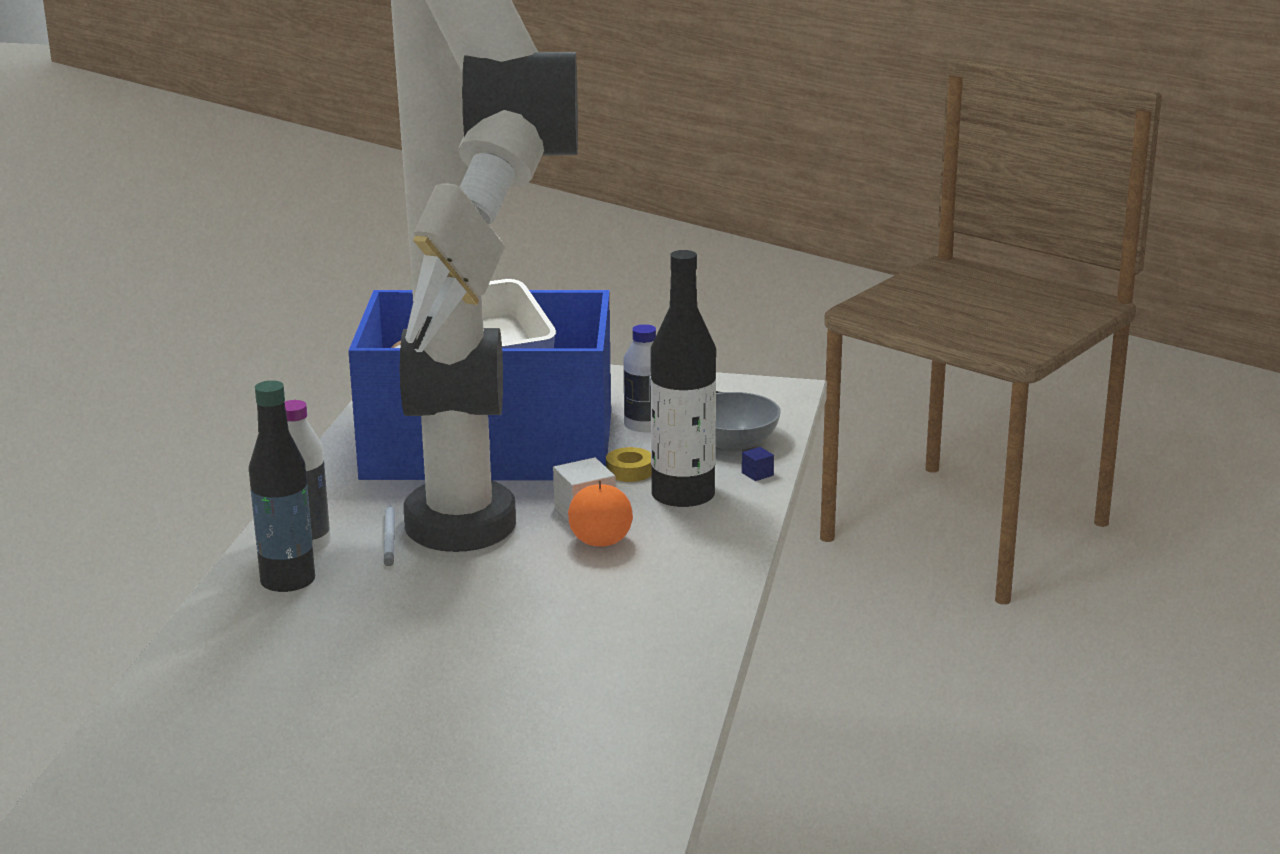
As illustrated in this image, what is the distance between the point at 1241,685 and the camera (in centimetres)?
321.0

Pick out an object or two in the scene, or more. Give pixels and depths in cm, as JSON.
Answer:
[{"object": "cube", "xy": [757, 464], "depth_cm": 232.4}]

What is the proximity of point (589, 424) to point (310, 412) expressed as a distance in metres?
2.042

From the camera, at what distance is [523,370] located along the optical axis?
7.475 ft

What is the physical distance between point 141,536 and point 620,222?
6.725 ft

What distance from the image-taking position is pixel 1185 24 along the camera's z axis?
425.8 cm

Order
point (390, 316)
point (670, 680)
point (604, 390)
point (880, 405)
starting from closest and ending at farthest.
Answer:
point (670, 680), point (604, 390), point (390, 316), point (880, 405)

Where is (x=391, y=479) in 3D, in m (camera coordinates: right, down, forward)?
(-0.301, 0.064, 2.343)

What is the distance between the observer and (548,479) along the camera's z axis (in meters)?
2.338

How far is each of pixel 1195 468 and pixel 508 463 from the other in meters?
2.074

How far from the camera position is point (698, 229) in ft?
17.470

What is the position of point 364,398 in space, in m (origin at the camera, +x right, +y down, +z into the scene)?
(-0.328, -0.034, 2.298)

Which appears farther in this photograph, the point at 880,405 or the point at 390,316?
the point at 880,405

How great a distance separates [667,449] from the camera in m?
2.247

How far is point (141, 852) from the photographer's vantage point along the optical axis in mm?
1685

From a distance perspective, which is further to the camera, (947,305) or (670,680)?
(947,305)

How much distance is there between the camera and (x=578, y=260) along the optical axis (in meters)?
5.106

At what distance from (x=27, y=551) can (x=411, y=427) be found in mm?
1638
